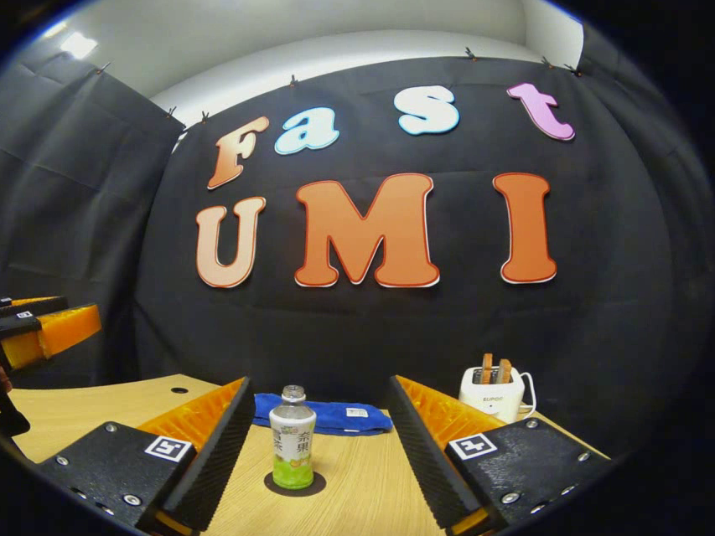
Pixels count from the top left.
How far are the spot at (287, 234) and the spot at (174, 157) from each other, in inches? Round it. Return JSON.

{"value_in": 35}

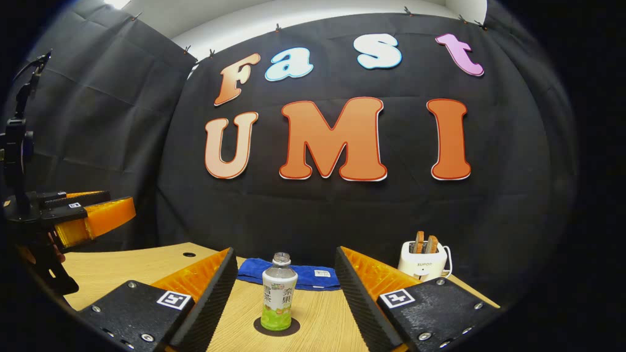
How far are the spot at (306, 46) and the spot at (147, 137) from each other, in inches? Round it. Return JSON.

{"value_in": 38}

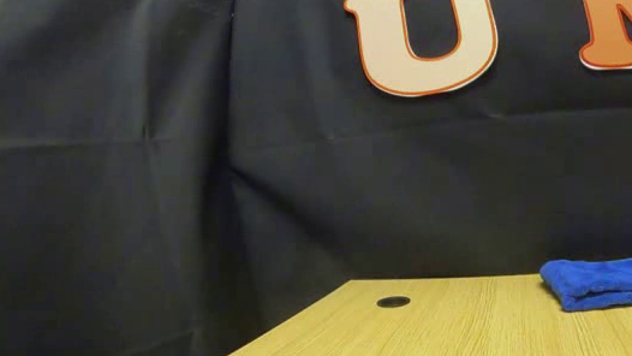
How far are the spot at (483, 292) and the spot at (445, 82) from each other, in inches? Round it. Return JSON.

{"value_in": 17}

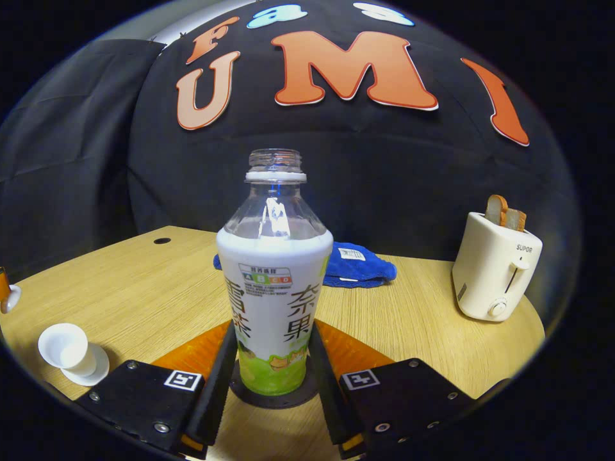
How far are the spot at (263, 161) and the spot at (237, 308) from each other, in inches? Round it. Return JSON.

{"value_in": 3}

